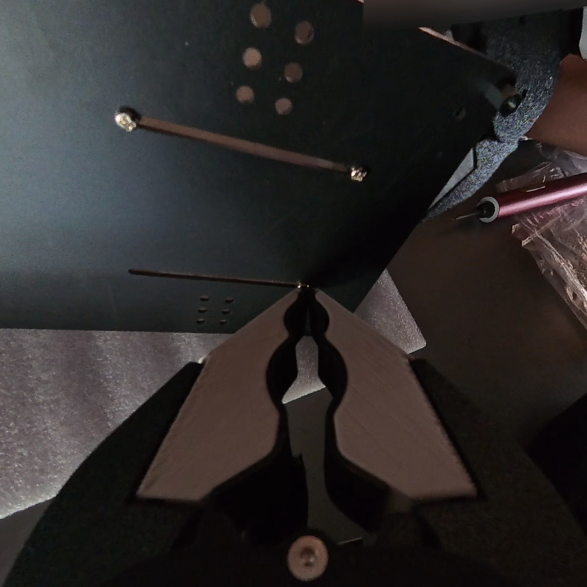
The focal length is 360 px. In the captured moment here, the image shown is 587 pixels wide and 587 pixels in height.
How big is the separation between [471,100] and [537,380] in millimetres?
195

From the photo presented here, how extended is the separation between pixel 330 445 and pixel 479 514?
0.029m

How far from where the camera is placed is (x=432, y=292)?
0.233 metres

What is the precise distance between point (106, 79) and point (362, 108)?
2.47 inches

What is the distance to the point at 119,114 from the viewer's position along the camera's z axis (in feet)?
0.303

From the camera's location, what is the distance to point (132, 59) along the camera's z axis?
0.279ft

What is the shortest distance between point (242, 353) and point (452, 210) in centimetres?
24.0

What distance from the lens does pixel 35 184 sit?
0.345 ft

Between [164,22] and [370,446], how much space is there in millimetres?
97

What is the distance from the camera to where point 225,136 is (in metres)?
0.100

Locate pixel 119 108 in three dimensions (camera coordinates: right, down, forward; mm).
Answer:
(-41, -43, 92)

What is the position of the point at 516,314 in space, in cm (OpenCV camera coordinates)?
(15.9, 1.6, 24.6)

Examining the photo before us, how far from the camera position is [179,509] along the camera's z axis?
0.195ft

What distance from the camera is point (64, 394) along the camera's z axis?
150mm

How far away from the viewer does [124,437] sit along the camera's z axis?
2.91 inches

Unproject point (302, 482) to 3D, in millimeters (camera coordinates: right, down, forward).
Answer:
(5, 87, 157)

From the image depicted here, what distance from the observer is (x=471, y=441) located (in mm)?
69

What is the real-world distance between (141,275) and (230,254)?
3.4cm
